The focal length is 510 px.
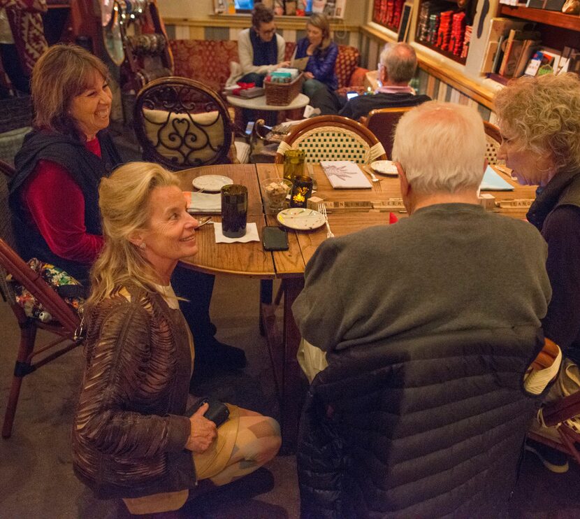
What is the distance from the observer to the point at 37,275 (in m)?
1.57

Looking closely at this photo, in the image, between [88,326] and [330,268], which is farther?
[88,326]

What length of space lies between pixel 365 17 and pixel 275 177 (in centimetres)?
488

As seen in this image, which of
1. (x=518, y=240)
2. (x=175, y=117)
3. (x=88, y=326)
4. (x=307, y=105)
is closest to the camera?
(x=518, y=240)

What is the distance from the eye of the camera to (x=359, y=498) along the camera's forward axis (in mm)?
1087

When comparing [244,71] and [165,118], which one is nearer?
[165,118]

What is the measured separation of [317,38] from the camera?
191 inches

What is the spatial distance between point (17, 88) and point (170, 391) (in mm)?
3339

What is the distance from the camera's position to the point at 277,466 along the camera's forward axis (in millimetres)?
1843

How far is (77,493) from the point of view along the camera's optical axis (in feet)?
5.64

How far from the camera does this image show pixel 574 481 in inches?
71.1

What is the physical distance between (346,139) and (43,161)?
4.51 feet

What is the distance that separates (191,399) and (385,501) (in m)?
1.27

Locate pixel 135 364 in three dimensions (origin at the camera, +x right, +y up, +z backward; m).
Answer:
(-0.35, -0.24, -1.16)

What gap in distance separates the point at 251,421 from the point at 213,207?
2.49ft

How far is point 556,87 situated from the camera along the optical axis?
1.43 meters

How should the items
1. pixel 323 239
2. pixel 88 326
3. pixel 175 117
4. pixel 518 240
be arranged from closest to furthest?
1. pixel 518 240
2. pixel 88 326
3. pixel 323 239
4. pixel 175 117

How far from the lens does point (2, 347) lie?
2.36m

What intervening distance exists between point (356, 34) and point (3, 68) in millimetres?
4252

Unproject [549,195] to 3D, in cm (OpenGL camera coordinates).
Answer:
(73, 18, -144)

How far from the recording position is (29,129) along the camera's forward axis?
2.37m

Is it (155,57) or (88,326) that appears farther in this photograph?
(155,57)

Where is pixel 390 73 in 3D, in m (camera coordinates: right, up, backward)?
(0.61, 1.13, -3.12)
